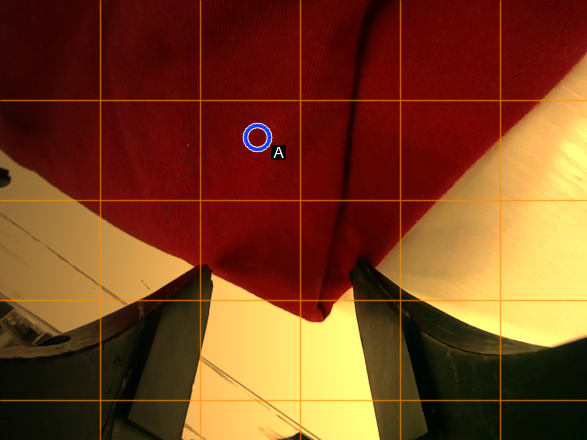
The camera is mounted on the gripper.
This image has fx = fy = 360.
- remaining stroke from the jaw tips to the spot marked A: 12 millimetres.
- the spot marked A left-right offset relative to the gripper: Left 7 millimetres.
